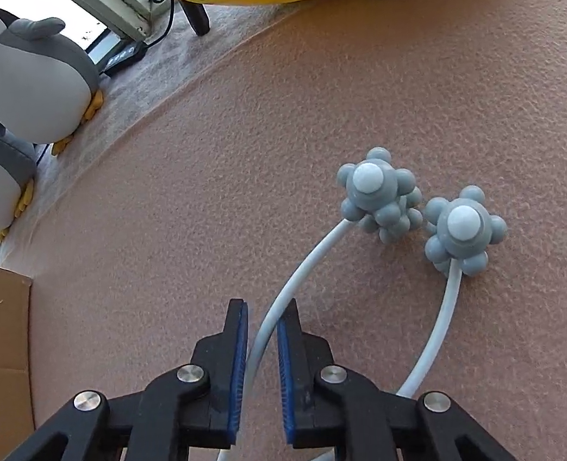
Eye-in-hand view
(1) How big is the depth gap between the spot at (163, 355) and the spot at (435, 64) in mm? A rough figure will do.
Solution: Taking the spot at (435, 64) as the reference, the spot at (163, 355) is farther away by 26 mm.
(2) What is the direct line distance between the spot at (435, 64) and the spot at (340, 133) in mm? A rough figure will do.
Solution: The spot at (340, 133) lies at a distance from the spot at (435, 64) of about 60 mm.
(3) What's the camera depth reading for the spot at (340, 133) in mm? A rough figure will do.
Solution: The estimated depth of the spot at (340, 133) from the camera is 151 mm.
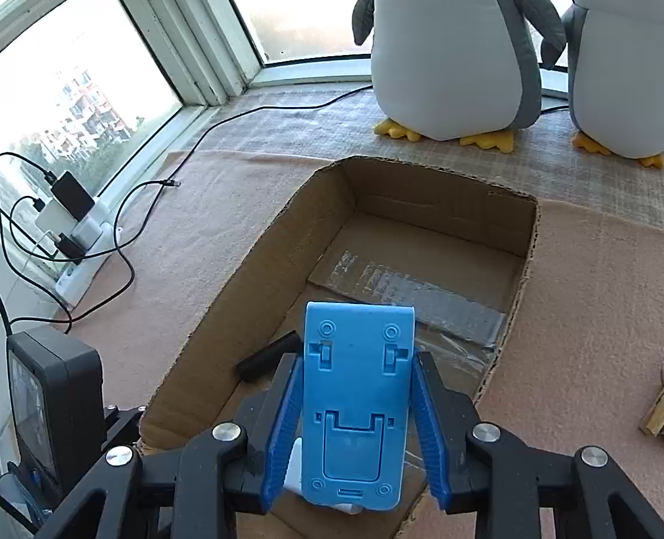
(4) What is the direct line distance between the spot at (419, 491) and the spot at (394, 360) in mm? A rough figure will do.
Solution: The spot at (394, 360) lies at a distance from the spot at (419, 491) of about 124 mm.
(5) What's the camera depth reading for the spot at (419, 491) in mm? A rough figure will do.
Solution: The estimated depth of the spot at (419, 491) from the camera is 181 mm.
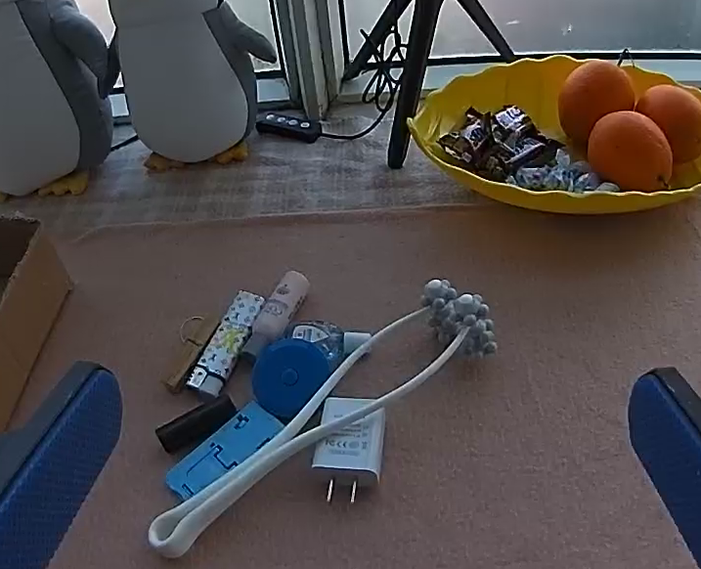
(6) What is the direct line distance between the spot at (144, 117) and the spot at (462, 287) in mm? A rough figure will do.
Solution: The spot at (462, 287) lies at a distance from the spot at (144, 117) of about 329 mm.
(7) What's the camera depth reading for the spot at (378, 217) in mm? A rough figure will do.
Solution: The estimated depth of the spot at (378, 217) from the camera is 482 mm.
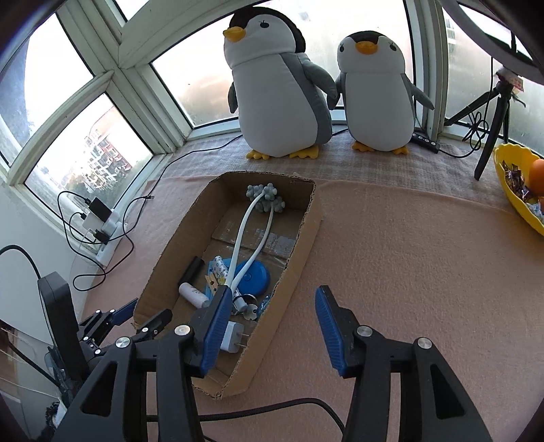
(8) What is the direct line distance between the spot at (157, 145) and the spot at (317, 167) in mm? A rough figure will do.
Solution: The spot at (317, 167) lies at a distance from the spot at (157, 145) of about 534 mm.
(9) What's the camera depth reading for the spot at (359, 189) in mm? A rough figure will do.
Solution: The estimated depth of the spot at (359, 189) from the camera is 286 mm.
